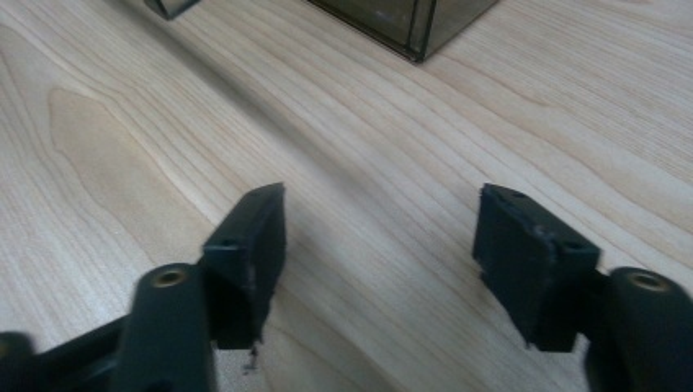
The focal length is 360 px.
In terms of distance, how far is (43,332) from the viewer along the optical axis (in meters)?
0.096

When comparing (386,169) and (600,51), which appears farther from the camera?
(600,51)

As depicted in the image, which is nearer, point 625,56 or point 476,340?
point 476,340

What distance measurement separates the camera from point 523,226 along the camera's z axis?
7.3 centimetres

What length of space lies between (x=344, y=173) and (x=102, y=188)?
0.082 m

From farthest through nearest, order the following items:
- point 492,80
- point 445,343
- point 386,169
point 492,80, point 386,169, point 445,343

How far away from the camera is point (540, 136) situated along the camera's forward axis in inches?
5.08

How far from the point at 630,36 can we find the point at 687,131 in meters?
0.054

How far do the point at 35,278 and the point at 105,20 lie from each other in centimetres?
12.4

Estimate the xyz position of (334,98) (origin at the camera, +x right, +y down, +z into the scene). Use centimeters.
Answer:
(-0.5, -3.8, 13.8)

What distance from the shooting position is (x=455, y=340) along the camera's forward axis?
0.095 meters

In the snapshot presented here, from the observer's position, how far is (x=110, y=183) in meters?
0.120

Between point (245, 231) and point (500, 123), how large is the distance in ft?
0.345

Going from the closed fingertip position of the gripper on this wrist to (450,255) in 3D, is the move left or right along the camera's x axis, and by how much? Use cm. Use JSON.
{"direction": "right", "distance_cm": 2.3}

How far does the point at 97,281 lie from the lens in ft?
0.339

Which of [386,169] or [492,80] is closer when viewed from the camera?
[386,169]

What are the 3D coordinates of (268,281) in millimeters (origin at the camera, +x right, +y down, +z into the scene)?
(-17, 19, 78)

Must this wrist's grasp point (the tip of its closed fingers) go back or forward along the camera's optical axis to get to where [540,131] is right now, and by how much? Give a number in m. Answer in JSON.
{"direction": "forward", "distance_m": 0.018}

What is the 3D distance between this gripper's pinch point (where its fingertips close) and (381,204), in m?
0.005

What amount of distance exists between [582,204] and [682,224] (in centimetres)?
3.0

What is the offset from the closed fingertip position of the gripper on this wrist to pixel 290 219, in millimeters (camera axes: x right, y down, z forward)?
(-27, 1, 1)

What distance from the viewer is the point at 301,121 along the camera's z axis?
133 mm

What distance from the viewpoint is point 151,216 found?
11.4 centimetres

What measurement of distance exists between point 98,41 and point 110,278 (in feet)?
0.374

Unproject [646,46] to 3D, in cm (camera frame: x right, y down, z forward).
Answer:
(13.0, -6.4, 15.3)

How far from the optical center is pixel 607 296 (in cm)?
6.3

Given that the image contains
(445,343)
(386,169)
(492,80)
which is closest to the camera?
(445,343)
